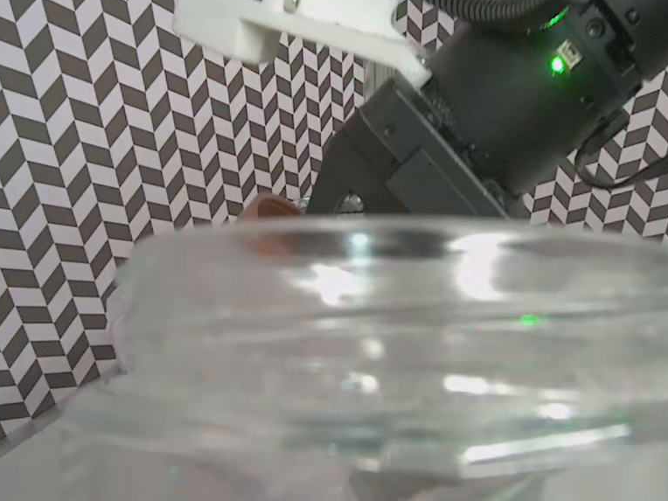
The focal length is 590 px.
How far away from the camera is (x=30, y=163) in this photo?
1.629 ft

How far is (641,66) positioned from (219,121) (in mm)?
508

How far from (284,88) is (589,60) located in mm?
541

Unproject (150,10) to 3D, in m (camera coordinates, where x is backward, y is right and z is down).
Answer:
(-0.529, -0.159, -0.200)

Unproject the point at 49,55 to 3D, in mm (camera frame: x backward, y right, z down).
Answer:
(-479, -224, -145)

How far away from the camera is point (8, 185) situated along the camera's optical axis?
1.610 feet

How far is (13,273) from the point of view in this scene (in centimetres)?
51.7

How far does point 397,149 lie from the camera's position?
184 mm

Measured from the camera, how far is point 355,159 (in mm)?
197

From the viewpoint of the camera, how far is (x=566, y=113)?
0.179 m

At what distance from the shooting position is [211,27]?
0.199 m

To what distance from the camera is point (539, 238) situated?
7.8 centimetres

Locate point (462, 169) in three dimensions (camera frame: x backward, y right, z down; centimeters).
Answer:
(-17.8, 4.1, -2.3)

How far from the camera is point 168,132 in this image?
1.916ft
